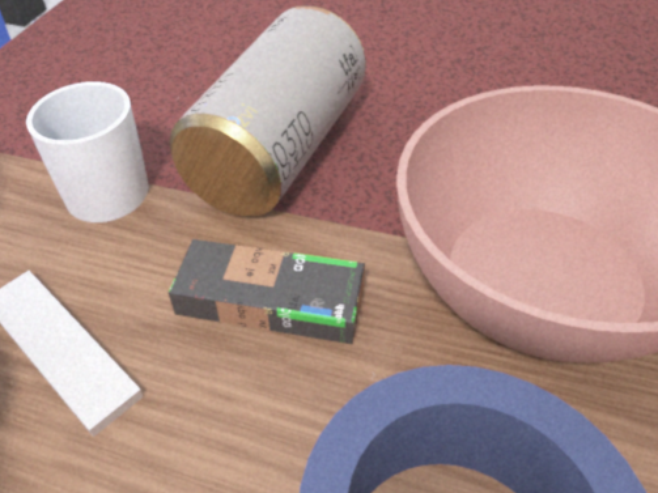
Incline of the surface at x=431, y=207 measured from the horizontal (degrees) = 61
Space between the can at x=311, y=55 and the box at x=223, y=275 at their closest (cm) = 2.8
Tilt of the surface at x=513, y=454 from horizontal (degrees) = 90
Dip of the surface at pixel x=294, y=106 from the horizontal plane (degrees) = 49
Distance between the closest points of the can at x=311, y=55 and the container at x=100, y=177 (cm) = 1.9
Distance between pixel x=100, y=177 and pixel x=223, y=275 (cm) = 8.9
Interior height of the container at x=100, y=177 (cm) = 5.4
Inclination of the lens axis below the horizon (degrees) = 48
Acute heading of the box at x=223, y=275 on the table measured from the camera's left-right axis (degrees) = 11
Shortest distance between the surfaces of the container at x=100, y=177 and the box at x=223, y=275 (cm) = 5.6
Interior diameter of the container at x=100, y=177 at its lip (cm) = 4.8
